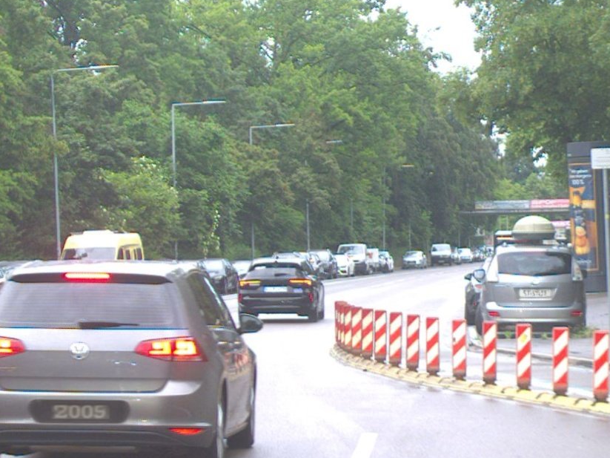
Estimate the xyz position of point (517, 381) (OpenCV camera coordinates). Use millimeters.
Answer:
(2171, 1543, 25874)

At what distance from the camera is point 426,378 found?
2886 centimetres

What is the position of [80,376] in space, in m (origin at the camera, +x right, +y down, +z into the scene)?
(-1.36, 0.89, 15.37)

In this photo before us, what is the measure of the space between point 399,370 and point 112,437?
49.9ft

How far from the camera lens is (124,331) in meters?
15.3

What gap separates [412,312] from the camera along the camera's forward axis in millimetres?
29868

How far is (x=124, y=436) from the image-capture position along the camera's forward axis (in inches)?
602

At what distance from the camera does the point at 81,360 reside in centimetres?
1538

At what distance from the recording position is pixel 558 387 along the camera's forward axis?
27501mm

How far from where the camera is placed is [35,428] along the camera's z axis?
602 inches

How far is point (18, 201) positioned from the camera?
7543cm

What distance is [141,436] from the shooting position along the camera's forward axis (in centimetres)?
1529

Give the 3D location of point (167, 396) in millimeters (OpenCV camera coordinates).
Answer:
(-832, 1002, 15392)
